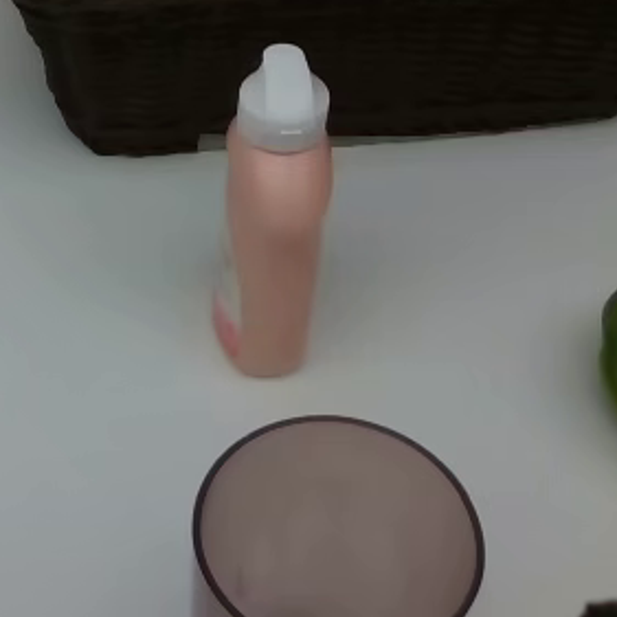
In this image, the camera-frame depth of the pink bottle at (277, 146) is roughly 40.7 centimetres.
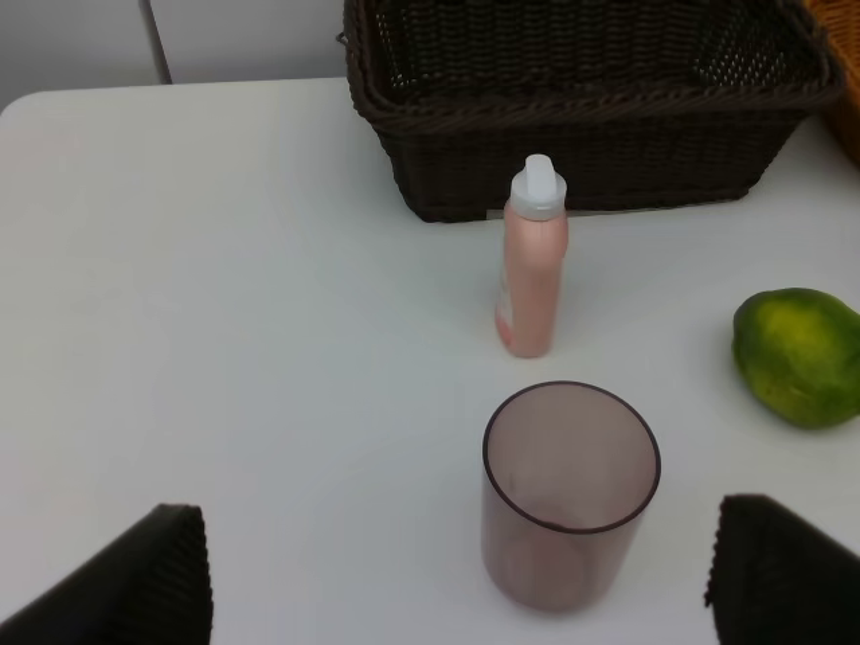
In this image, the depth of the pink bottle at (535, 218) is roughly 40.8 centimetres.
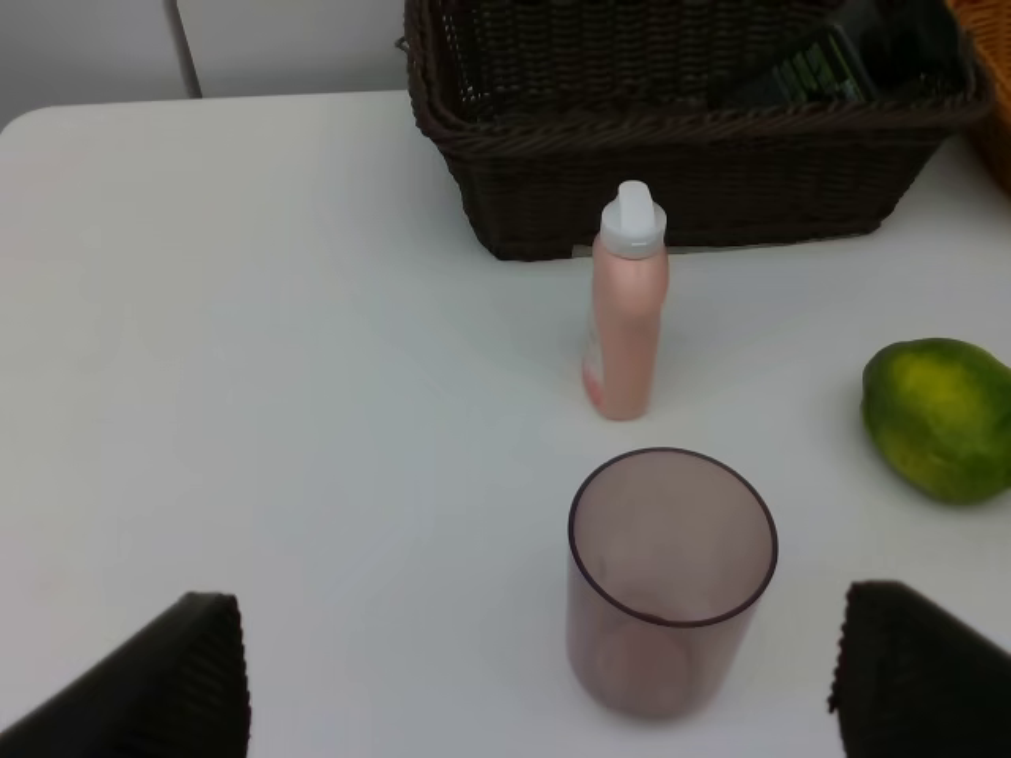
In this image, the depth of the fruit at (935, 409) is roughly 41.2 centimetres.
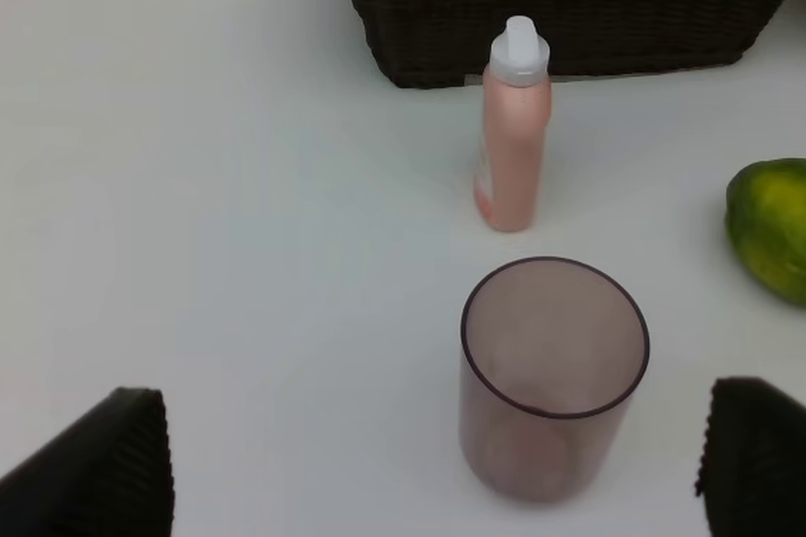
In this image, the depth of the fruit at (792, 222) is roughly 41.2 centimetres.
